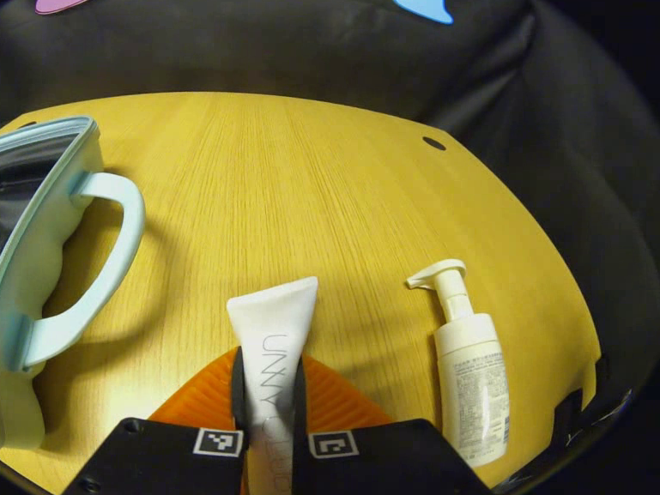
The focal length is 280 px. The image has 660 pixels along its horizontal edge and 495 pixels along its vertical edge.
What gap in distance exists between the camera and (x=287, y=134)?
353 mm

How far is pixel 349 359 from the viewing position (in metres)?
0.156

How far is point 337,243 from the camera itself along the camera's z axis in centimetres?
22.2

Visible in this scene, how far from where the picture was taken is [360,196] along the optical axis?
28.1 cm

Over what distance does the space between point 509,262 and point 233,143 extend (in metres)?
0.377

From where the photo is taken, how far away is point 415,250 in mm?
245

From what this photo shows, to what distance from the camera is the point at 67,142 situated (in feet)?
0.474

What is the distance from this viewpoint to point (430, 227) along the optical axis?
0.279m

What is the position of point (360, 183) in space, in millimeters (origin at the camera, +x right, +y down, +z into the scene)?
(37, -81, 301)

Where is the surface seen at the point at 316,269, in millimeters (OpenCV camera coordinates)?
(-10, 18, 197)

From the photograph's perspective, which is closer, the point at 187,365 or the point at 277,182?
the point at 187,365

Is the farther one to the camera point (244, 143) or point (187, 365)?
point (244, 143)

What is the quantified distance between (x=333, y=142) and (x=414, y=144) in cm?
18.5

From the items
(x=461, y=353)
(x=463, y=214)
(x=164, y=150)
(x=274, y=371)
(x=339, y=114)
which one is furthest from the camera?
(x=339, y=114)

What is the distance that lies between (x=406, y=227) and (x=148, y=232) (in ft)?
0.760

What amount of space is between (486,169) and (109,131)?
27.52 inches

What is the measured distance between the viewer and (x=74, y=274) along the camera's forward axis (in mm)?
125
